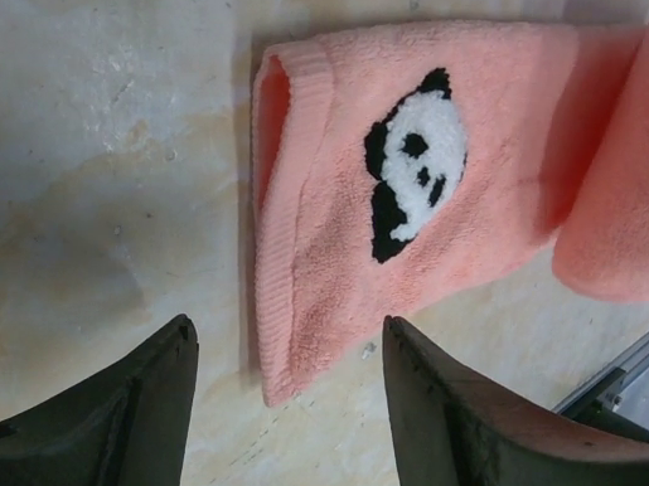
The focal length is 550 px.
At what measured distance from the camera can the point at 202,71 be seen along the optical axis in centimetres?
14.2

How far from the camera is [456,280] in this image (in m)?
0.26

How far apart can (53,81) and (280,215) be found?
0.08m

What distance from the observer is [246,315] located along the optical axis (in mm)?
185

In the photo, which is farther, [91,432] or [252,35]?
[252,35]

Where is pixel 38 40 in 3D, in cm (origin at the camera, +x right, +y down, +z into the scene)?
(-6.1, -4.3, 11.2)

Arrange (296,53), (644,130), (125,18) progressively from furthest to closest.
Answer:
(644,130), (296,53), (125,18)

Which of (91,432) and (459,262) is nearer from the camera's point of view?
(91,432)

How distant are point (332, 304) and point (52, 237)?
100 mm

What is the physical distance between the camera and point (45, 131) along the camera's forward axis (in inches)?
4.70

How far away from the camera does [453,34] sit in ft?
0.65

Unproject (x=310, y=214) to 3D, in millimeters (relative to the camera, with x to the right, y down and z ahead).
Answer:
(-5, -9, 182)

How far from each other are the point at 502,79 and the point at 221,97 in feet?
0.43

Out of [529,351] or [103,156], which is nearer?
[103,156]

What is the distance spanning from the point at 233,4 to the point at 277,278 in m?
0.09

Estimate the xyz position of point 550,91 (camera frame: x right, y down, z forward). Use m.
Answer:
(0.102, -0.069, 0.257)

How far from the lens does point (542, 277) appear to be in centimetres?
36.5

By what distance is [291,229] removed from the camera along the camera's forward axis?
17.9cm

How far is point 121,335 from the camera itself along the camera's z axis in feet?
0.50

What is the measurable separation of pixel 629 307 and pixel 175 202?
0.55 m

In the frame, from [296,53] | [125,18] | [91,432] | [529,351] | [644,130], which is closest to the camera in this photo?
[91,432]

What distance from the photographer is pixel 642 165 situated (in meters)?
0.22

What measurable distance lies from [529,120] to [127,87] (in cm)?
19.1
